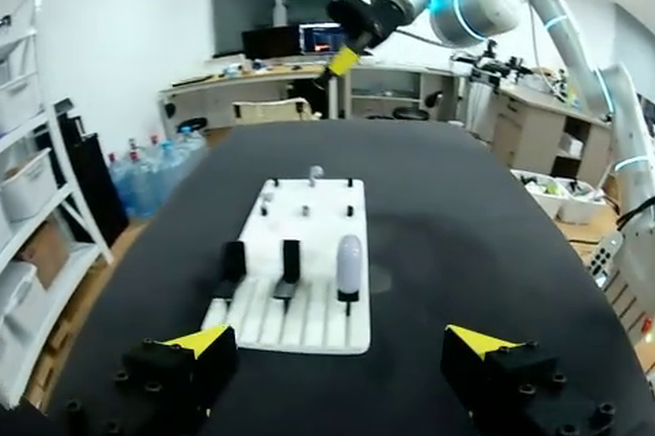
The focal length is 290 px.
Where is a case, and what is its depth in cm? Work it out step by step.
Location: (351, 264)
Opposite edges: (347, 302), (351, 234)
Apparent span = sqrt((351 - 347)**2 + (302 - 234)**2) = 68 px
Real span ~ 6.0 cm
Distance from the camera = focal length * real span / apparent span = 290 * 6.0 / 68 = 25.6 cm
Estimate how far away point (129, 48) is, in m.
1.575
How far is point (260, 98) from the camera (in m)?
2.667
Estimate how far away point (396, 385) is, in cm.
20.7
